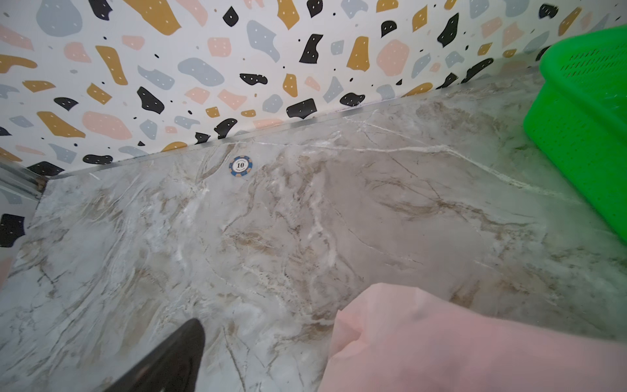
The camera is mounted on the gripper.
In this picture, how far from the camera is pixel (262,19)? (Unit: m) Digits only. 0.297
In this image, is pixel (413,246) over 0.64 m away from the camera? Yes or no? No.
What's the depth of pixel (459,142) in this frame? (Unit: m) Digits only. 0.354
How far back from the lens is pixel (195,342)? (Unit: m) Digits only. 0.086
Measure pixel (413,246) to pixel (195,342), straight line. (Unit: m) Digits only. 0.271
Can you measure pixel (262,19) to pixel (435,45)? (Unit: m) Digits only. 0.290
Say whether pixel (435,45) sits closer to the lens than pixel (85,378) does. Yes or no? No.
